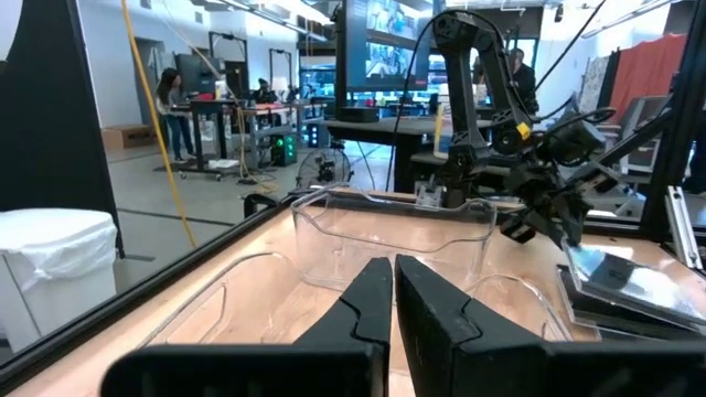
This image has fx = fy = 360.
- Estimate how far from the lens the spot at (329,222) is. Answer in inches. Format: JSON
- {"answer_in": 28.6}
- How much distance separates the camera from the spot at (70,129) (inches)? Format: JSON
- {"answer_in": 61.0}
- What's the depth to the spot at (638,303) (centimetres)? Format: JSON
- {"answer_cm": 38.1}
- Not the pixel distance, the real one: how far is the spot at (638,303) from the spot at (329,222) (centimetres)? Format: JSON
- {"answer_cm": 50.4}
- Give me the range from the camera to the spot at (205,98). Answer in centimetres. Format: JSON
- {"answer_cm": 399.9}
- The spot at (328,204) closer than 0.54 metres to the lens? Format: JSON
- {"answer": false}
